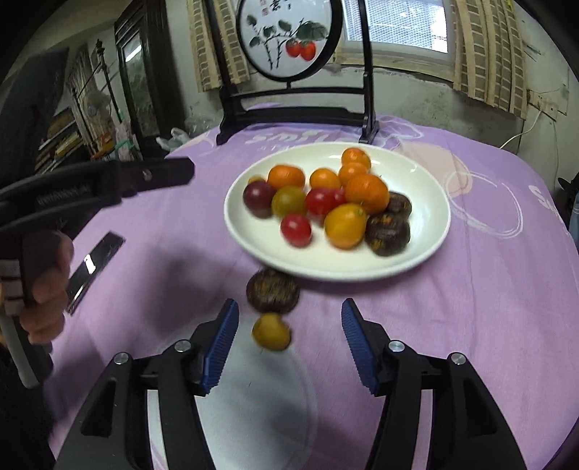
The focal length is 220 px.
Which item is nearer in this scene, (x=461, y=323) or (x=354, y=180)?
(x=461, y=323)

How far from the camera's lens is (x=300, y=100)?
953 mm

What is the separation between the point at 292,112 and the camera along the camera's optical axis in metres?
0.42

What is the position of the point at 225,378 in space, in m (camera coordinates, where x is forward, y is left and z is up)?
(0.145, 0.050, -0.101)

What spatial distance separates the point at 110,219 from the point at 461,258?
55.5 cm

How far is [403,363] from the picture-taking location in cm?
6.4

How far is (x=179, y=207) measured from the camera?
30.6 centimetres

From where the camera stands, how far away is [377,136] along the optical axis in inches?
15.33

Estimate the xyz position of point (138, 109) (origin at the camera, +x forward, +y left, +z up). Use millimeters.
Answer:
(1168, 1180, 1059)

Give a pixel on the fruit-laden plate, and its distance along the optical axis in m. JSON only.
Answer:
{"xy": [427, 246], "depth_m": 0.168}

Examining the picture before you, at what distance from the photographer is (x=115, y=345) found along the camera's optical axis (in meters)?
0.16

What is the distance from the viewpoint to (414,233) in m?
0.20

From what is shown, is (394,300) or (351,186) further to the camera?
(351,186)

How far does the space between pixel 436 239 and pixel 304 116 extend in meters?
0.39

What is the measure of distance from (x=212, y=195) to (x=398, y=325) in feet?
0.95

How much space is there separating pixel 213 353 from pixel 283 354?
9.2 cm

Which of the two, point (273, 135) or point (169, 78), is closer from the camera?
point (273, 135)

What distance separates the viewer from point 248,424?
11.8 centimetres
